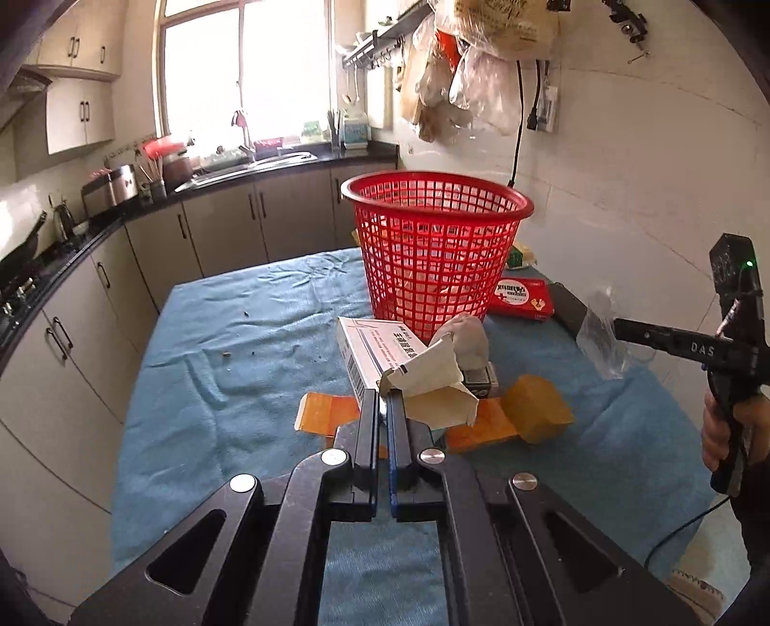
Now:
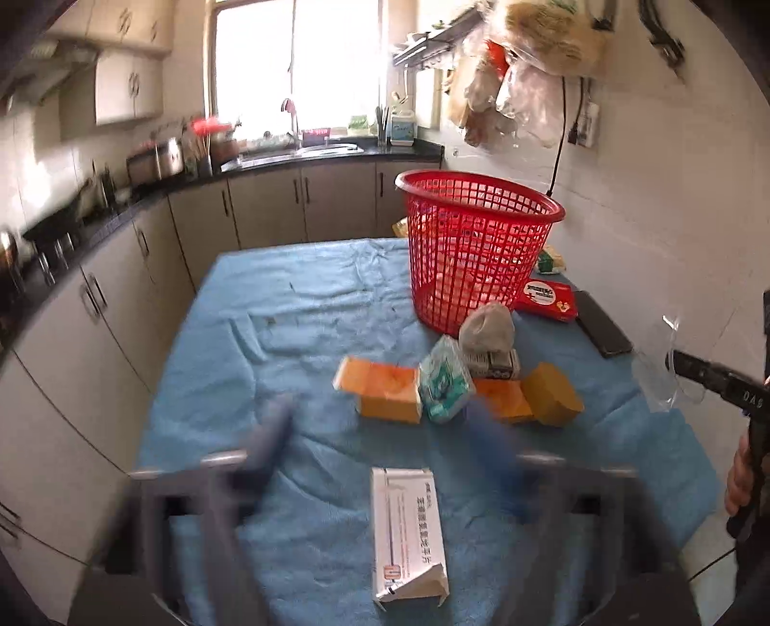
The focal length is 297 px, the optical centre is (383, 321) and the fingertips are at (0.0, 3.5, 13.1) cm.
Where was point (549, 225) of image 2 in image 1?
[517, 222]
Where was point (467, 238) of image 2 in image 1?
[426, 245]
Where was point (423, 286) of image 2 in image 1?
[382, 302]
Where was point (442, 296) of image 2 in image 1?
[404, 313]
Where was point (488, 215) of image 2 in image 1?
[446, 218]
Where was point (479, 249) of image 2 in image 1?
[441, 255]
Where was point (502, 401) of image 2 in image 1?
[482, 424]
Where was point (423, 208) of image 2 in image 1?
[374, 217]
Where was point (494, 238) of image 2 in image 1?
[457, 241]
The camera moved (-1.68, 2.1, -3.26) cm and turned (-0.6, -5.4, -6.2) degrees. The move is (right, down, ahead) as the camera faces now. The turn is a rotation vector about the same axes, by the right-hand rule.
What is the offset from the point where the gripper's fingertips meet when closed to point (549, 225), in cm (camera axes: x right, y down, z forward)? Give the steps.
In image 1: (517, 222)
Lens distortion: too large to triangulate
Depth: about 27.2 cm
Right of the camera: about 18.0 cm
Down from the camera: about -10.3 cm
Offset = (right, down, depth) - fingertips = (18.0, -10.3, 27.2) - (0.0, 3.5, 13.1) = (18.0, -13.8, 14.1) cm
Is that point where the fingertips would close? no
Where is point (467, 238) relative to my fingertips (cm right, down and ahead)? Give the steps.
In image 1: (426, 245)
Lens distortion: too large to triangulate
Depth: about 27.7 cm
Right of the camera: about 8.3 cm
Down from the camera: about -8.2 cm
Offset = (right, down, depth) - fingertips = (8.3, -8.2, 27.7) - (0.0, 3.5, 13.1) = (8.3, -11.7, 14.6) cm
Is that point where the fingertips would close? no
